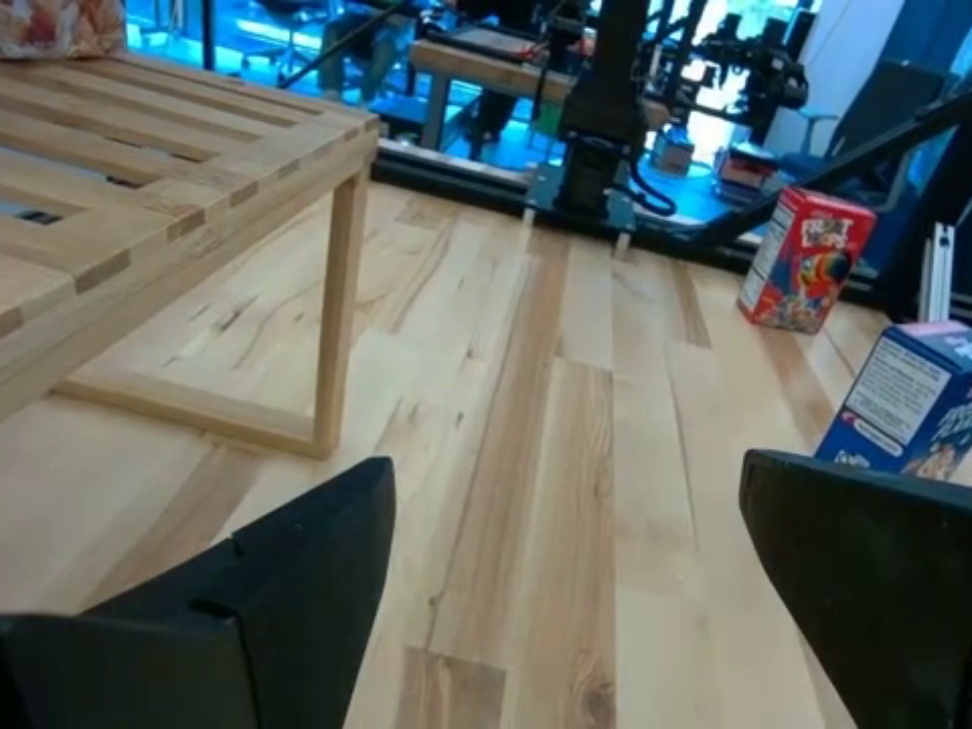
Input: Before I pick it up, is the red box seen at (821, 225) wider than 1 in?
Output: Yes
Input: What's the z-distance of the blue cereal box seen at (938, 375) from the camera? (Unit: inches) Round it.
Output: 12 in
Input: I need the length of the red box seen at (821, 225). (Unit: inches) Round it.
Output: 5 in
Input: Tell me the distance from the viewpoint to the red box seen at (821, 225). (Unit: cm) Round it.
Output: 59 cm
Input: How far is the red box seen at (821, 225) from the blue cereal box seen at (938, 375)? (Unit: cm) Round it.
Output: 32 cm
